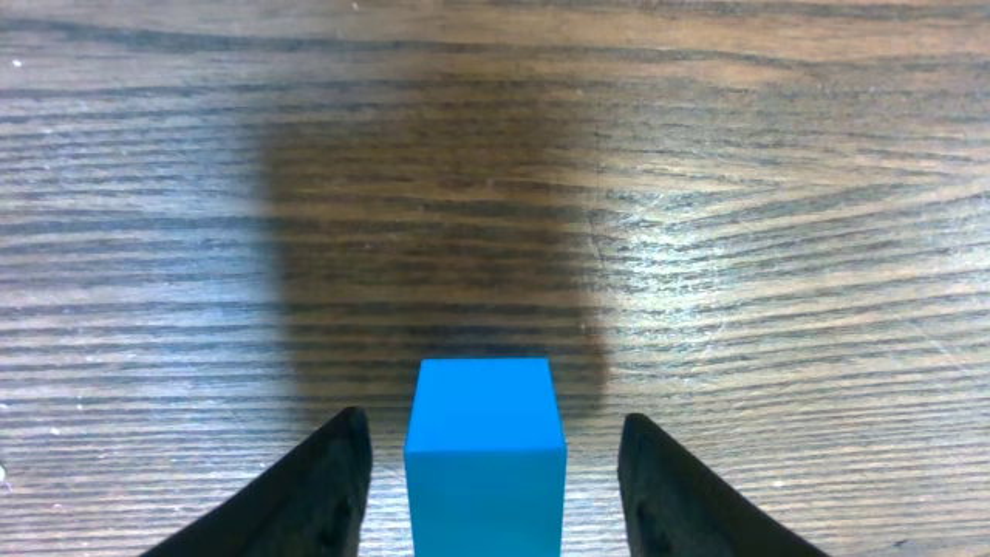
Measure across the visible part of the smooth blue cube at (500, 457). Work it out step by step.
Actual size ≈ 2.5 cm
Opposite edges: (406, 457), (565, 457)
Size in pixels = 565 - 406 = 159 px
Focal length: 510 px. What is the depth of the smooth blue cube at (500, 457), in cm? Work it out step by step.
Depth = focal length × actual size / size in pixels = 510 × 2.5 / 159 = 8.0 cm
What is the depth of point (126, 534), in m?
0.12
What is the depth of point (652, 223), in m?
0.09
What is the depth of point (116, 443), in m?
0.11
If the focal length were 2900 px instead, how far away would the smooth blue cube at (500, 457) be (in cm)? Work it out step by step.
Depth = focal length × actual size / size in pixels = 2900 × 2.5 / 159 = 45.6 cm
